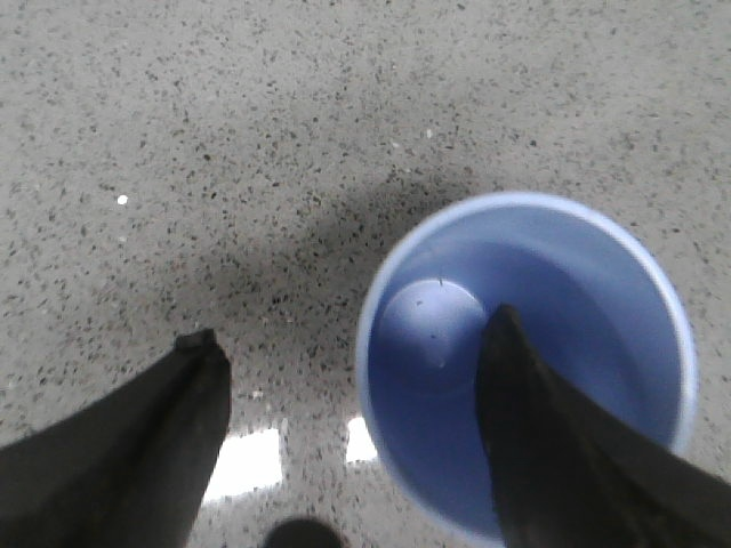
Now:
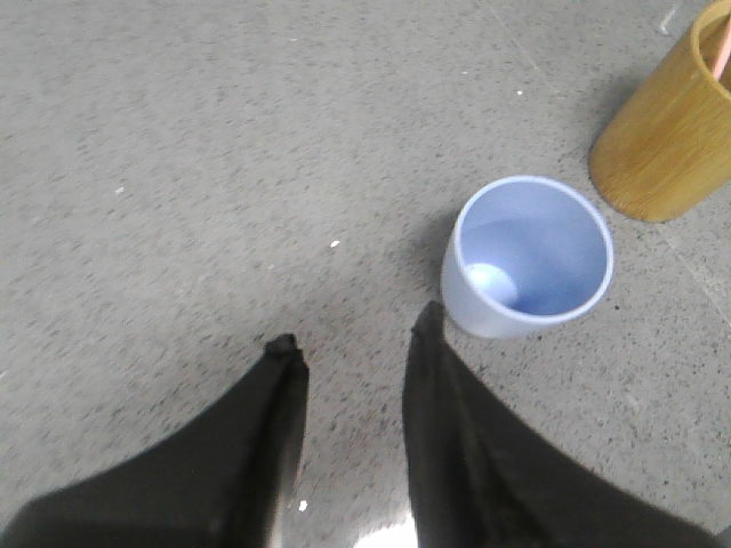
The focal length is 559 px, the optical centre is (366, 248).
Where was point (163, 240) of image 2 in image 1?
[385, 57]
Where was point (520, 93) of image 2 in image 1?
out of view
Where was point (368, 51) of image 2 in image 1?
out of view
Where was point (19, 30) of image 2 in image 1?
out of view
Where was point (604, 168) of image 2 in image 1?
out of view
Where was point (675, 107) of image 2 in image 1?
out of view
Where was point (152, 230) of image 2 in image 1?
[371, 36]
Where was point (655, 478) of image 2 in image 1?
out of view
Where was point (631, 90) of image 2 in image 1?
out of view
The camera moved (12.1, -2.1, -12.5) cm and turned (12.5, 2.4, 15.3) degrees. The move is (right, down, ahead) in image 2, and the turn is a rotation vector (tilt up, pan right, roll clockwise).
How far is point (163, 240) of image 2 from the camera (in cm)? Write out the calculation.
Same point in image 1: (385, 57)
Lens distortion: small
Corrected for the turn = (385, 57) rotated by (-12.5, -2.4, -15.3) degrees = (328, 189)
Parallax in x = 328 - 163 = 165 px
Pixels from centre = 328 - 366 = -38 px
Depth = (focal length · move right - pixels from centre · move ahead) / parallax = (559 · 12.1 - (-38) · (-12.5)) / 165 = (6763.9 - 475) / 165 = 6288.9 / 165 = 38.1 cm
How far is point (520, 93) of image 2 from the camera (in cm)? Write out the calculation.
Same point in image 1: out of view, so can't triangulate
Estimated depth ≈ 43.7 cm
